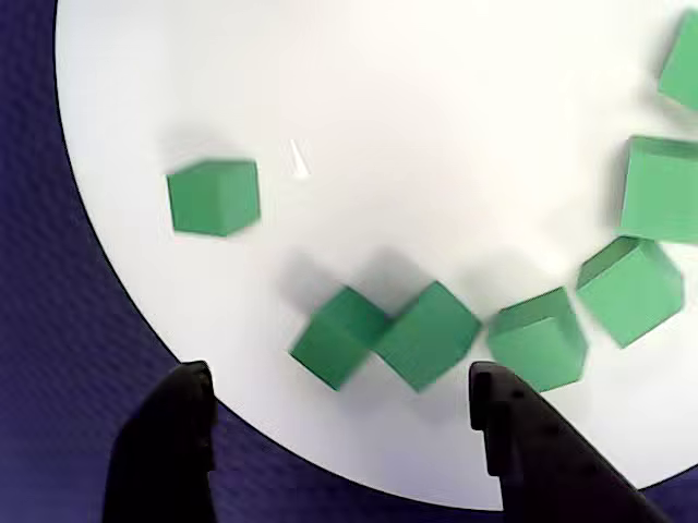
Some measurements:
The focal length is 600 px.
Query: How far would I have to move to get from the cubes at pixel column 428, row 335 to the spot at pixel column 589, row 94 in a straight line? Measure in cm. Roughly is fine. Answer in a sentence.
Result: The vector from the cubes at pixel column 428, row 335 to the spot at pixel column 589, row 94 has a length of 9 cm.
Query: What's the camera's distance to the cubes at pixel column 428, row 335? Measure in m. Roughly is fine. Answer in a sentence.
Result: Relative to the camera, the cubes at pixel column 428, row 335 sits at a depth of 0.18 m.
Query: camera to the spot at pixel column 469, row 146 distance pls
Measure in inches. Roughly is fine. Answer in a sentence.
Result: The spot at pixel column 469, row 146 is at a depth of 7 in.
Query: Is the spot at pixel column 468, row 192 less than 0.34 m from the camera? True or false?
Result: true
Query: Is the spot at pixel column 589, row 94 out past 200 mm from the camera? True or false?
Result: false
